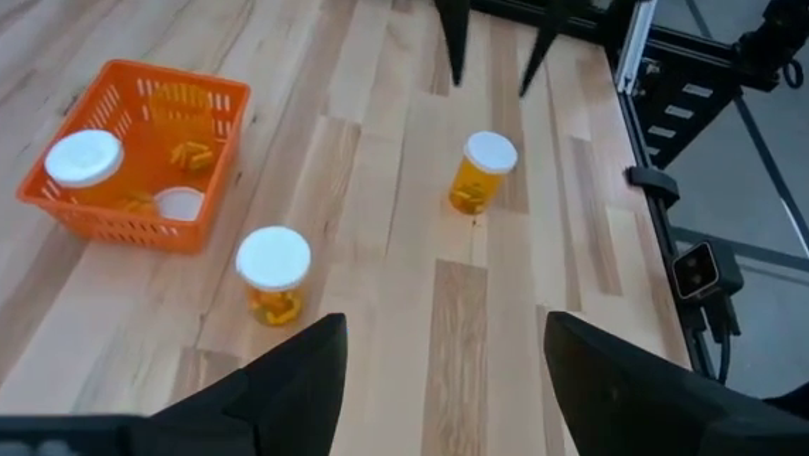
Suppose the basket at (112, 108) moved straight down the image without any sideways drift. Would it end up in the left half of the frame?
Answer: yes
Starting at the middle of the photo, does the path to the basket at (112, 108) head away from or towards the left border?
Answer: towards
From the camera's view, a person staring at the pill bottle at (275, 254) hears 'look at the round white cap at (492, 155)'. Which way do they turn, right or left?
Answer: right
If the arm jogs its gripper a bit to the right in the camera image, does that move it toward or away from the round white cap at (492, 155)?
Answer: toward
